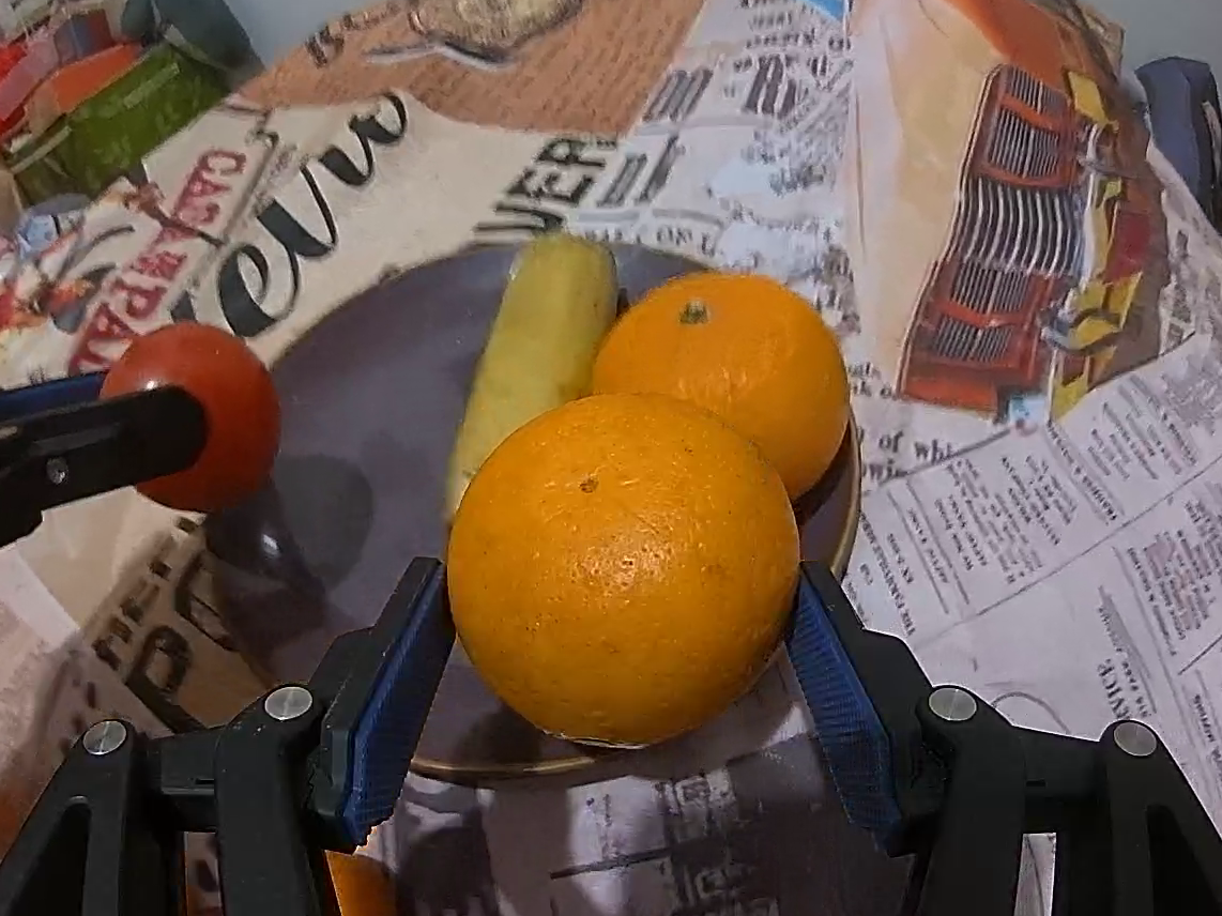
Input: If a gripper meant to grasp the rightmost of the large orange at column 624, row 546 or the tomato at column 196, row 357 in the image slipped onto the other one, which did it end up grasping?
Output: the tomato
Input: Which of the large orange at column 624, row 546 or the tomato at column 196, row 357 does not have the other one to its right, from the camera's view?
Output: the large orange
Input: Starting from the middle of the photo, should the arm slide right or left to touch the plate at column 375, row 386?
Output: left
